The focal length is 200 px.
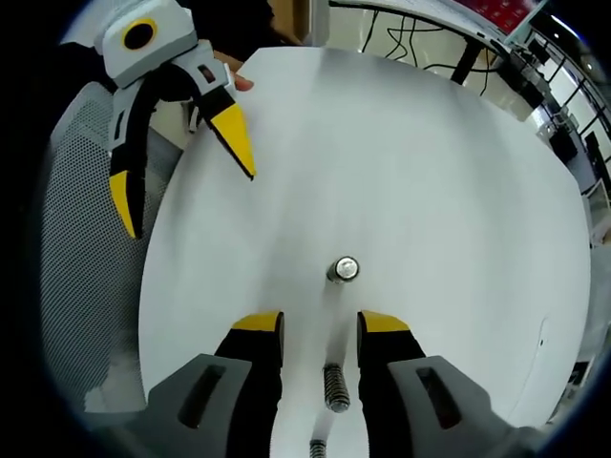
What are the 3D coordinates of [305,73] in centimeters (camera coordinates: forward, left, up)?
(24.2, 1.3, 22.9)

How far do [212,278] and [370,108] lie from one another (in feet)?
0.852

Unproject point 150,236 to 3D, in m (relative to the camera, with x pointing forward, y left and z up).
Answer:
(0.180, 0.191, -0.012)

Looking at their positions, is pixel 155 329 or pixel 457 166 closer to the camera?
pixel 155 329

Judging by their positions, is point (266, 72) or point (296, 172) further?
point (266, 72)

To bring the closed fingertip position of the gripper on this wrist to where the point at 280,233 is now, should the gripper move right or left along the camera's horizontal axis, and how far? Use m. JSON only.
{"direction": "left", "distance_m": 0.032}

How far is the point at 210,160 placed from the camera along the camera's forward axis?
19.6 centimetres

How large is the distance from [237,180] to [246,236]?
0.192 feet

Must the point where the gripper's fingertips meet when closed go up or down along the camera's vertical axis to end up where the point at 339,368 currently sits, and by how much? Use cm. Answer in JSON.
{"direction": "down", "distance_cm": 5.4}

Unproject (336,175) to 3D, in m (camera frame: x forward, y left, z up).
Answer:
(0.187, -0.022, 0.049)

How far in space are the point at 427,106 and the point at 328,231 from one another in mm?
244

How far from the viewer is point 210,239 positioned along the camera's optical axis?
17.0cm

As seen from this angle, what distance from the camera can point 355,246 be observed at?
0.550 feet

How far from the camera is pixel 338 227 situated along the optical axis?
173 mm

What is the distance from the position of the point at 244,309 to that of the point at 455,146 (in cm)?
30.6

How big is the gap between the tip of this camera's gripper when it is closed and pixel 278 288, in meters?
0.047

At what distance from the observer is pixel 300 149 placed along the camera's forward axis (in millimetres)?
197

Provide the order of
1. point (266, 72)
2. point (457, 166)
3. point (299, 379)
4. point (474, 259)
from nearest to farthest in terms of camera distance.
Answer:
point (299, 379)
point (474, 259)
point (457, 166)
point (266, 72)

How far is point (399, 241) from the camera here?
168 mm

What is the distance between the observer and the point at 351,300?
15.5 centimetres

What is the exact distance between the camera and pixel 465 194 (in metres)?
0.184

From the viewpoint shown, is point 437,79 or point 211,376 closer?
point 211,376

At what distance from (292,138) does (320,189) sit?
0.068m

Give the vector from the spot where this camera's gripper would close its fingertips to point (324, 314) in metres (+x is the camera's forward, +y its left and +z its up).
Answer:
(0.026, -0.004, -0.009)

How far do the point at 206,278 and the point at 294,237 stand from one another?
89 millimetres

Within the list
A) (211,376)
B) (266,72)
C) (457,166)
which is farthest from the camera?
(266,72)

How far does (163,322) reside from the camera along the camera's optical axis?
0.144 metres
